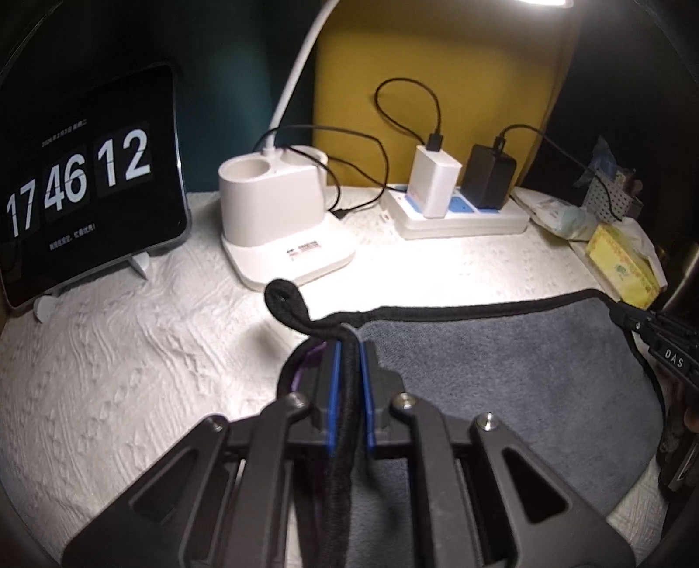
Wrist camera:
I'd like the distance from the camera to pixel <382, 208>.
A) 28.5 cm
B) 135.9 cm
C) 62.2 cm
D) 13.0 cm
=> A
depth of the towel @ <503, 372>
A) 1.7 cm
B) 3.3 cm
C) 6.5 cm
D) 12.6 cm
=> D
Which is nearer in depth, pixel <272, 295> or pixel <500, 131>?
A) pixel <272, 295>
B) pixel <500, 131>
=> A
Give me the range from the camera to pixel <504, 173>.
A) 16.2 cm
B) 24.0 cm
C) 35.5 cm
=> B
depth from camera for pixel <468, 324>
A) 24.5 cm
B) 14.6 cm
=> B
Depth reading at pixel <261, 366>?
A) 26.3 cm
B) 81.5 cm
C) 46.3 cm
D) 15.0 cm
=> D
